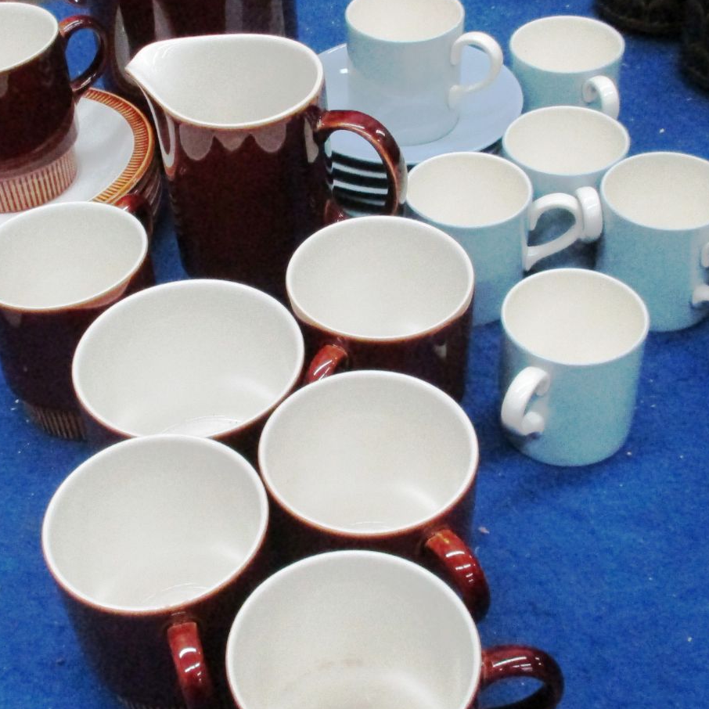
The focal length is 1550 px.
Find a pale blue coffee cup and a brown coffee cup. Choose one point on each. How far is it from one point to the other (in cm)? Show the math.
Pale blue coffee cup: pixel (570, 365), depth ≈ 57.2 cm
Brown coffee cup: pixel (156, 568), depth ≈ 56.4 cm
Difference in the image plane ≈ 16.9 cm
Depth difference = 57.2 - 56.4 = 0.8 cm
Total distance = √(difference in the image plane² + depth difference²) = √(16.9² + 0.8²) = 16.9 cm
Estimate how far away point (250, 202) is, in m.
0.61
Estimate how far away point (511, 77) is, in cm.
73.9
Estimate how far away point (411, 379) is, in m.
0.55
